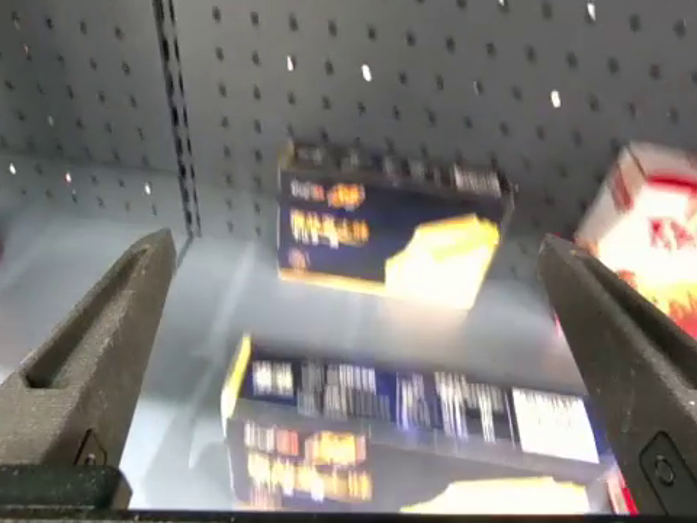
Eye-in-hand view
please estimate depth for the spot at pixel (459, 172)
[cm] ~34.8 centimeters.
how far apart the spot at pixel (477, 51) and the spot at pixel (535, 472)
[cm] ~24.1 centimeters.
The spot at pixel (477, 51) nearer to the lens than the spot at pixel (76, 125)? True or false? True.
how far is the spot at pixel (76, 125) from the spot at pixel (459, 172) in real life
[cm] ~30.6 centimeters.
